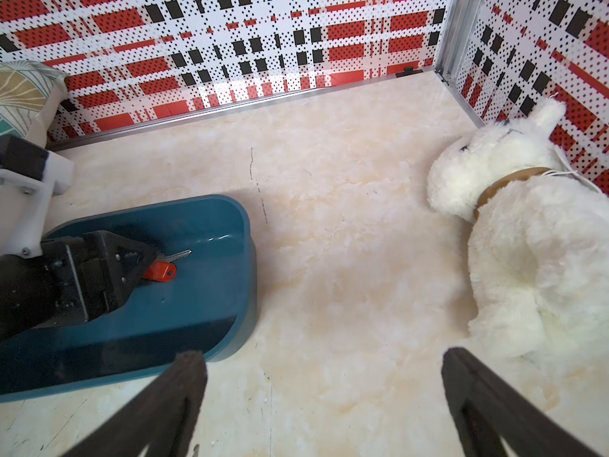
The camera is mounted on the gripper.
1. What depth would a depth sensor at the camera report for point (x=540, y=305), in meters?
0.202 m.
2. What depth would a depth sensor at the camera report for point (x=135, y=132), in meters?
0.514 m.
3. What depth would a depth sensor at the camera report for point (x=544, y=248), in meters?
0.182 m.
